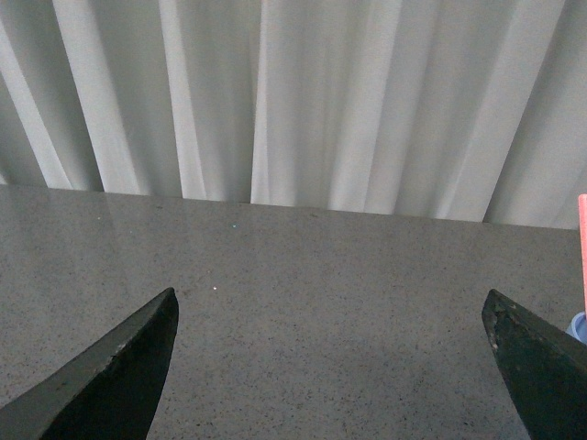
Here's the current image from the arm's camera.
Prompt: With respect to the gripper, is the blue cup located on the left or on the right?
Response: right

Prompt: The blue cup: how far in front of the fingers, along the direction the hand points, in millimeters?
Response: 156 mm

